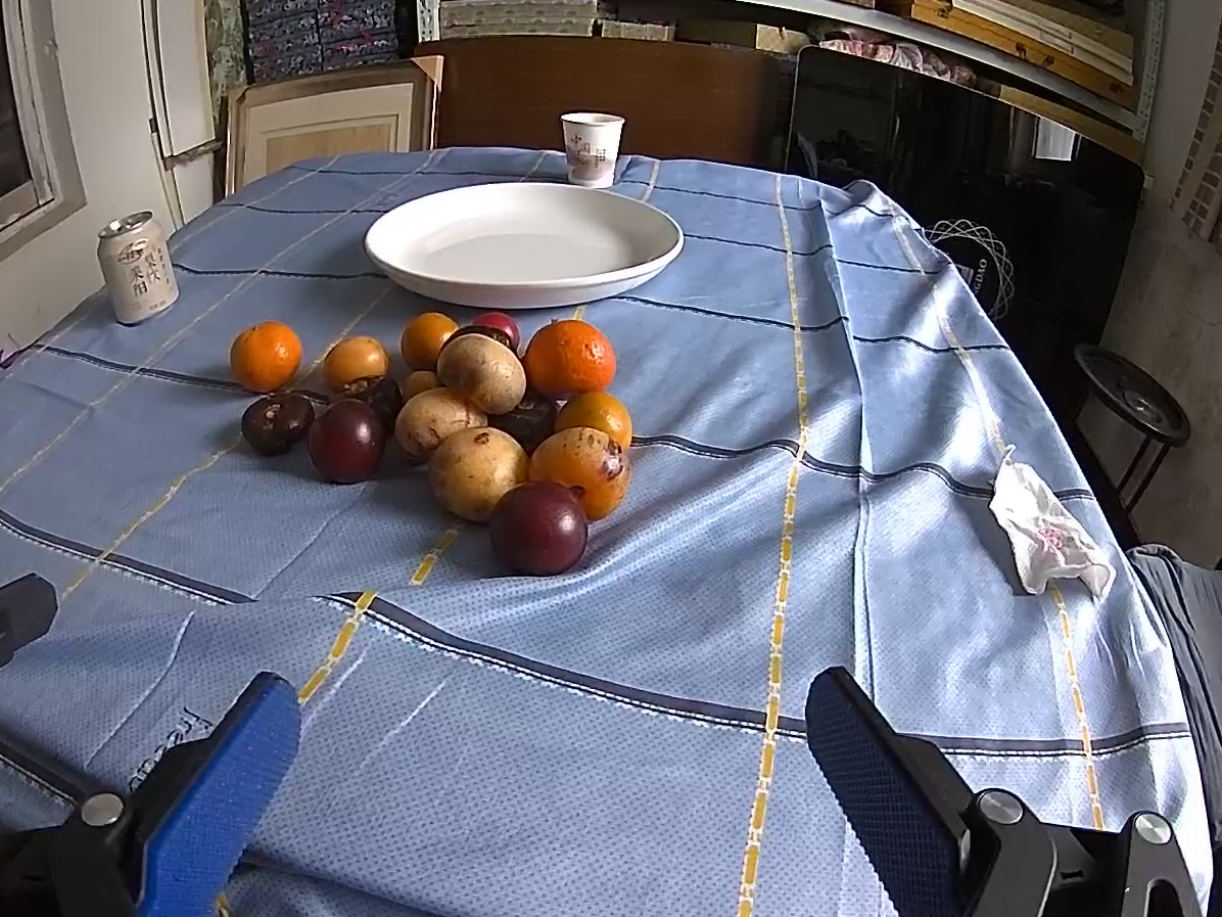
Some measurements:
Input: Can you estimate how wide the dark purple fruit at (538, 523) actually is?
1: 19 mm 2: 40 mm
Output: 2
Input: Give me the range from the camera to the dark purple fruit at (538, 523).
1: 792 mm 2: 442 mm 3: 247 mm
Output: 3
Input: What is the depth value of the paper cup?
1: 407 mm 2: 625 mm
Output: 2
